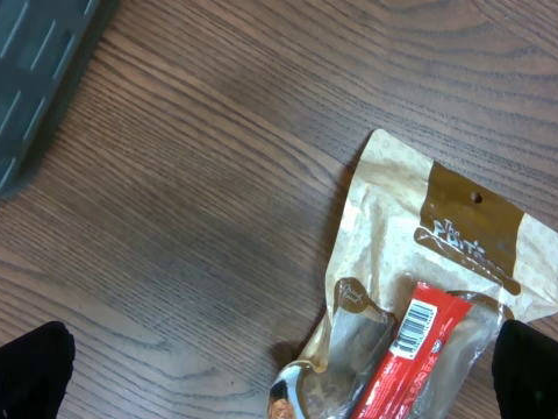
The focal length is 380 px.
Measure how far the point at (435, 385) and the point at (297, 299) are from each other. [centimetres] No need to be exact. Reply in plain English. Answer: Just about 10 cm.
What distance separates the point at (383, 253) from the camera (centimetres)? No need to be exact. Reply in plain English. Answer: 22 cm.
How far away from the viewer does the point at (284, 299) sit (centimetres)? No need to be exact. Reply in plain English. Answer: Depth: 25 cm.
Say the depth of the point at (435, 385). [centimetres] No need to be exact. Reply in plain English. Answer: The depth is 23 cm.
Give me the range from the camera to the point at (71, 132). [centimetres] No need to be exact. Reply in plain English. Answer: Around 24 cm.
